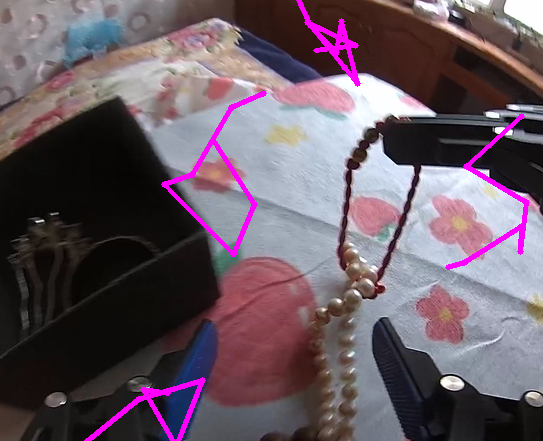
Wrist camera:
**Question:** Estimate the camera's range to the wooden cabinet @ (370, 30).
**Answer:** ~1.098m

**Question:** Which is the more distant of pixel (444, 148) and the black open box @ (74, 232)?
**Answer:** the black open box @ (74, 232)

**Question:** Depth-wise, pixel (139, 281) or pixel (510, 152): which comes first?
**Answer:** pixel (510, 152)

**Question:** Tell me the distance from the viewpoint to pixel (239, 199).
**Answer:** ~0.185m

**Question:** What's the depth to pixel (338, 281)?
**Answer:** ~0.154m

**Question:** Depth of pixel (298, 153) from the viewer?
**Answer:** ~0.215m

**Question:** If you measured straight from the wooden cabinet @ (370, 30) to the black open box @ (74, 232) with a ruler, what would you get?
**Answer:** ~1.381m

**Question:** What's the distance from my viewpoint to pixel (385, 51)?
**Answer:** ~1.099m

